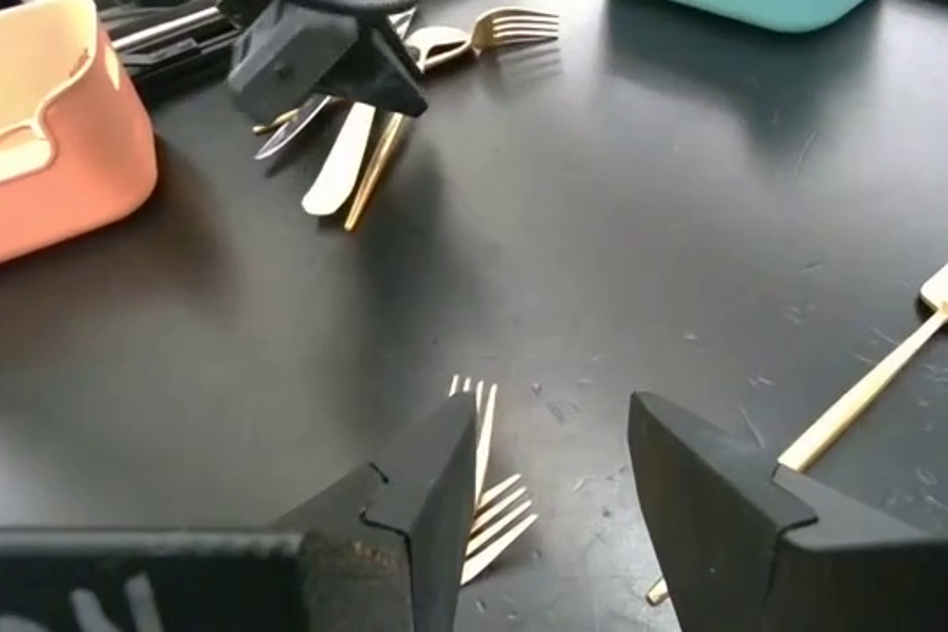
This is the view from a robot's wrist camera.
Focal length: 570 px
Suppose you skip the gold fork at pixel (x=492, y=34) except when it is farther from the camera than the pale handle at pixel (x=829, y=427). Do you skip the gold fork at pixel (x=492, y=34)?
Options: no | yes
no
If this picture were projected onto a screen, which side would the pale handle at pixel (x=829, y=427) be on for the audience in front: left or right?
Options: right | left
right
If a sheet slid horizontally across the camera's lens and covered the pale handle at pixel (x=829, y=427) before the gold fork at pixel (x=492, y=34), which side did it come in from, left or right?
Options: right | left
right
If the robot must leave behind whichever item appears nearer the top of the photo, which of the gold fork at pixel (x=492, y=34) or the pale handle at pixel (x=829, y=427) does it take?
Options: the pale handle | the gold fork
the pale handle
Scanning this photo from top to bottom, which do you reach first, the pale handle at pixel (x=829, y=427) or the gold fork at pixel (x=492, y=34)?
Options: the gold fork | the pale handle
the gold fork
